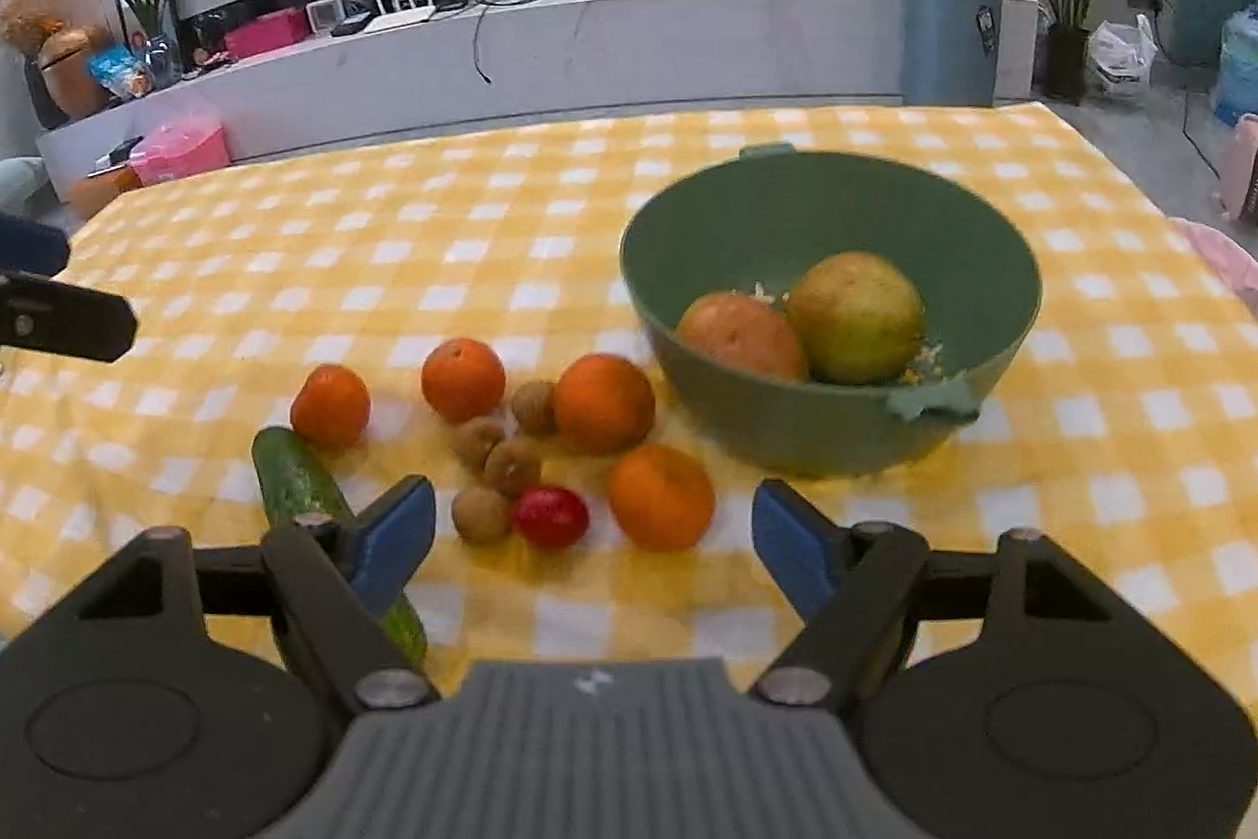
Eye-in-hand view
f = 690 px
In the picture, would the red tomato @ (552, 518) be moved right or left to get to the green colander?
right
If the robot picked up the red tomato @ (552, 518), would it need to carry it left or right to reach the cucumber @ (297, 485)?
left
Does the red tomato @ (552, 518) measure over 4 centimeters across? Reply YES or NO.
NO
Which is it in the photo: is the red tomato @ (552, 518) up or down from the green colander?
down
